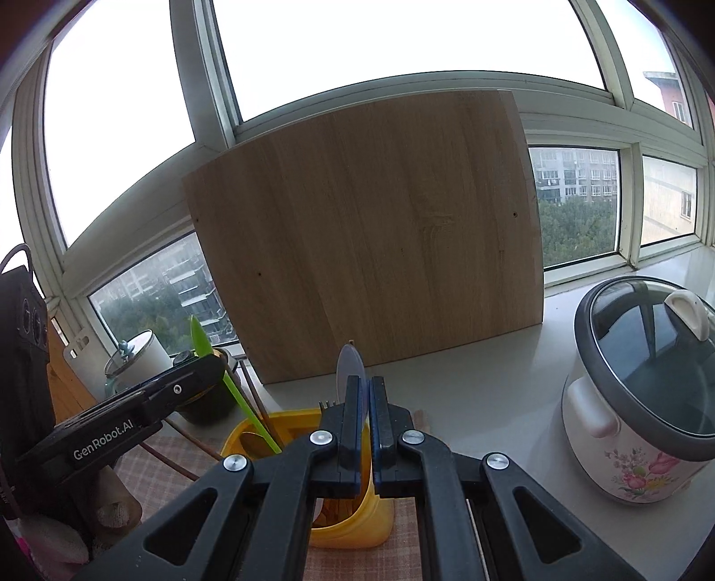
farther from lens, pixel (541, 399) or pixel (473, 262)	pixel (473, 262)
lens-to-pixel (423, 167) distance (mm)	343
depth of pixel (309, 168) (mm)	348
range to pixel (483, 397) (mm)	352
